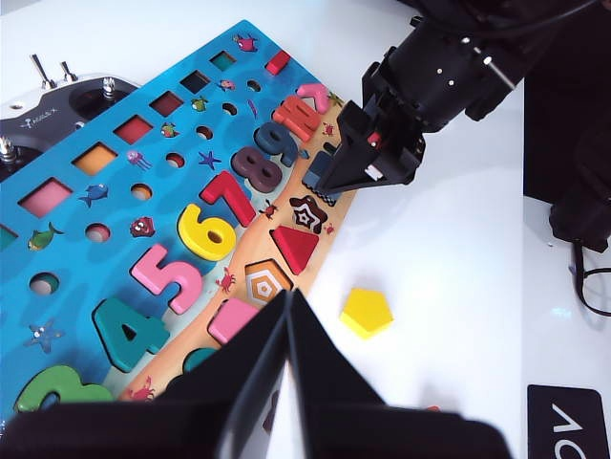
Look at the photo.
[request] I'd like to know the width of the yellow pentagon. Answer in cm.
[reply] 3.3 cm.
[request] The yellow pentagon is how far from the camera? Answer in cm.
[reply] 30.5 cm.
